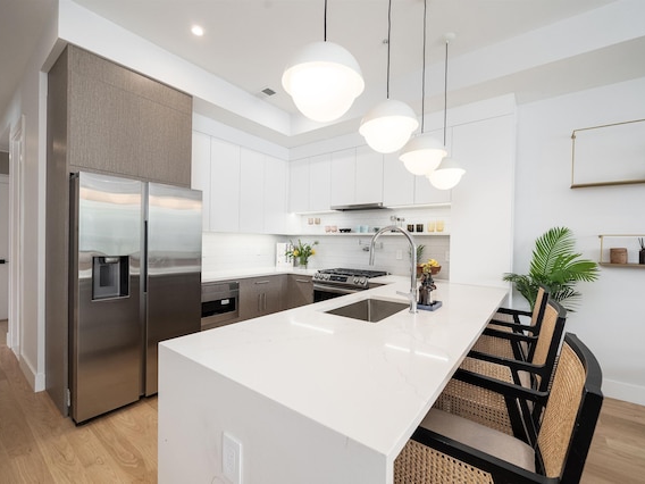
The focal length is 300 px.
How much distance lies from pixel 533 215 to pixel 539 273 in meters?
0.66

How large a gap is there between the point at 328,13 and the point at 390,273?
9.21 feet

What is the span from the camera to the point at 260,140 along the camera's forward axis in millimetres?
4185

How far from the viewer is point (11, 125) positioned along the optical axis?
349 centimetres

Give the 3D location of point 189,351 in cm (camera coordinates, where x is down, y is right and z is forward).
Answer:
(39, -48, 107)

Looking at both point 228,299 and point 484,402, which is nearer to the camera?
point 484,402

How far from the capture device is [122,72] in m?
2.41

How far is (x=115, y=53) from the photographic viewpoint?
7.71ft

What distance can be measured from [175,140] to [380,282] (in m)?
2.49

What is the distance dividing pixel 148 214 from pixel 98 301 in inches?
28.4

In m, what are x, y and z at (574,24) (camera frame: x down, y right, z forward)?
(-1.62, 1.87, 2.31)

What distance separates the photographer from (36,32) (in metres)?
2.41

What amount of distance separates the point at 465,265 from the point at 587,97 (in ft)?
6.01

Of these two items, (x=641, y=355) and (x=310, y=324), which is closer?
(x=310, y=324)

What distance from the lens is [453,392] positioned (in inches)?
54.7

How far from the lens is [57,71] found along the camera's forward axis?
2.31 meters

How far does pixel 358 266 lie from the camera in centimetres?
419

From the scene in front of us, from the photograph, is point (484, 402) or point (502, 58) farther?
point (502, 58)

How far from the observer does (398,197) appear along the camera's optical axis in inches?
140

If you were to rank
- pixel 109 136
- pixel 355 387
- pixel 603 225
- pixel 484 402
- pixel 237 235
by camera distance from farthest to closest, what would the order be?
pixel 237 235
pixel 603 225
pixel 109 136
pixel 484 402
pixel 355 387

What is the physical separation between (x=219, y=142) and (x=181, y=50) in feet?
3.61

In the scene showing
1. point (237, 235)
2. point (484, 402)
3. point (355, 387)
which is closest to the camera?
point (355, 387)

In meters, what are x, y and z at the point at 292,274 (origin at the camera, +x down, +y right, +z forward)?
(0.44, -0.41, 4.10)
